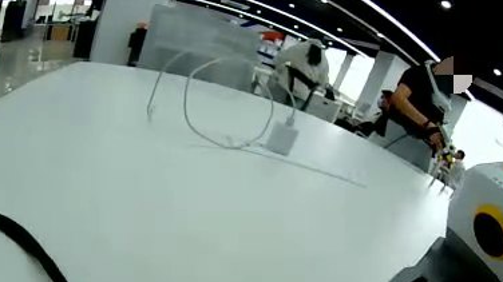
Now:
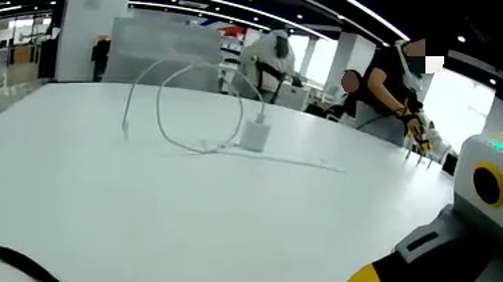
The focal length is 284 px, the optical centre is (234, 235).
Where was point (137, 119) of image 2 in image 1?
[162, 107]
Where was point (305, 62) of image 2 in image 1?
[340, 76]
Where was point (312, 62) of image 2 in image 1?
[347, 77]
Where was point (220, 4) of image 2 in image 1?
[261, 7]
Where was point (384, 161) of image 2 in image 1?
[408, 184]
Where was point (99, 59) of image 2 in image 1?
[136, 46]
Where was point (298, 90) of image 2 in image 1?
[330, 102]
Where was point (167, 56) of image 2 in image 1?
[202, 51]
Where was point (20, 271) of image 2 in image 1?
[15, 243]
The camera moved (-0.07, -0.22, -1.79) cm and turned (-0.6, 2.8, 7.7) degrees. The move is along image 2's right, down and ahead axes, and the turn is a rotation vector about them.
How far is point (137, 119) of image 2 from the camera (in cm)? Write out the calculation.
Same point in image 1: (162, 107)
Lens distortion: too large to triangulate
Depth ≈ 52.6 cm
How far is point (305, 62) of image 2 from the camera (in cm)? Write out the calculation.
Same point in image 1: (340, 76)
Lens distortion: too large to triangulate
Depth ≈ 547.8 cm
